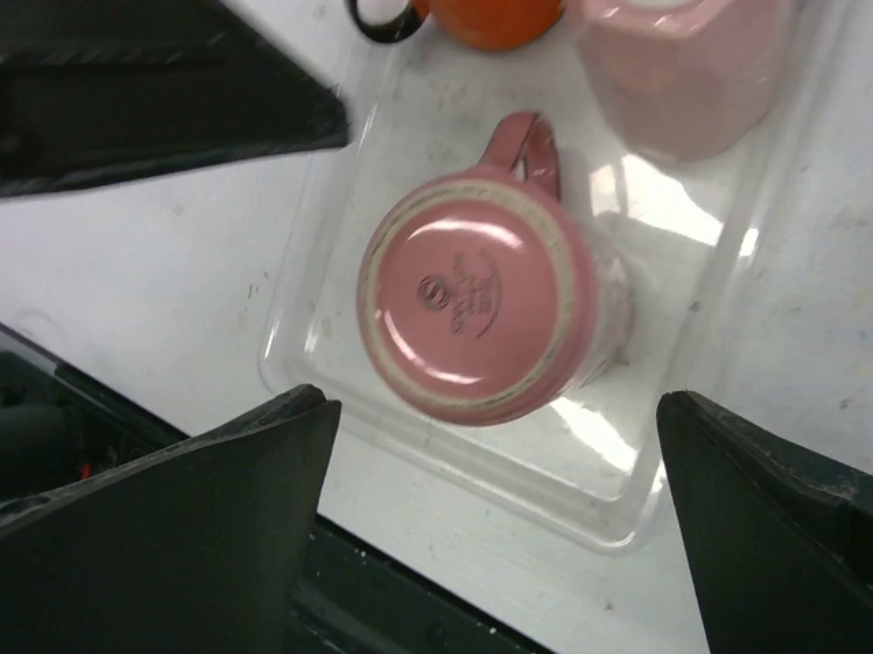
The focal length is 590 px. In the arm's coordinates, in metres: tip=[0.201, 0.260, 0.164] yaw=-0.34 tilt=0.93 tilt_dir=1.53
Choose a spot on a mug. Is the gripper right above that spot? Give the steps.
Mug: pixel (491, 289)
Where the gripper would land: (540, 384)
Offset right in the image ≈ -0.017 m
Offset up in the image ≈ 0.030 m
Image right, in the arm's axes = (cos(yaw), sin(yaw)) = (cos(-0.34), sin(-0.34)) = (0.943, -0.333)
Image up, in the arm's axes = (-sin(yaw), cos(yaw)) = (0.333, 0.943)
Move = offset right × image right + offset up × image up = -0.017 × (0.943, -0.333) + 0.030 × (0.333, 0.943) = (-0.006, 0.034) m
Goal = tip + move = (0.201, 0.260) + (-0.006, 0.034) = (0.195, 0.294) m
Length of the move = √((-0.006)² + 0.034²) = 0.035 m
Lined up (within 0.02 m)? 0.035 ≥ 0.02, so no
